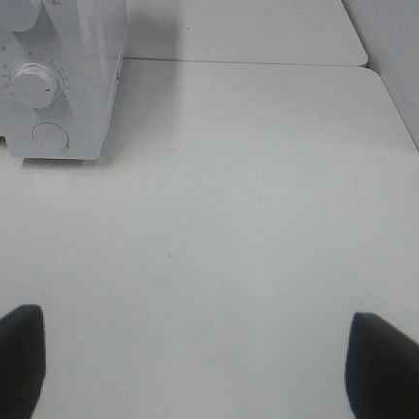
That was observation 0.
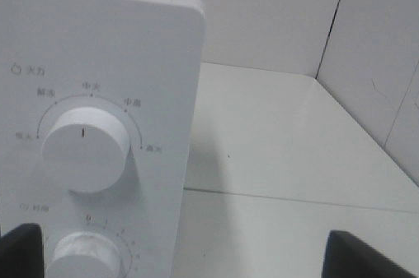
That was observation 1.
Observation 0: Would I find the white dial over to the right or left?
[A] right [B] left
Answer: [B]
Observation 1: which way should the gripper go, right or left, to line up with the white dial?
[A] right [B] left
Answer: [B]
